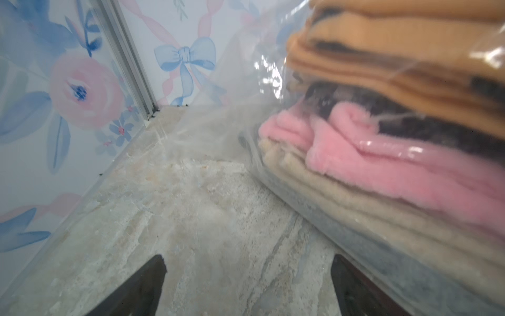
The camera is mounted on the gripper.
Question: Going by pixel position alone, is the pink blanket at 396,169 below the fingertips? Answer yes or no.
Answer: no

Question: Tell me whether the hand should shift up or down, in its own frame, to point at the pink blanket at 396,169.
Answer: up

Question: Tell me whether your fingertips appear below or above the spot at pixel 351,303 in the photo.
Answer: above

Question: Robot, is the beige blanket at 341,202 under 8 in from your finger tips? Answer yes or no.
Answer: yes

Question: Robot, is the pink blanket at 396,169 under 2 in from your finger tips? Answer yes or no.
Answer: no

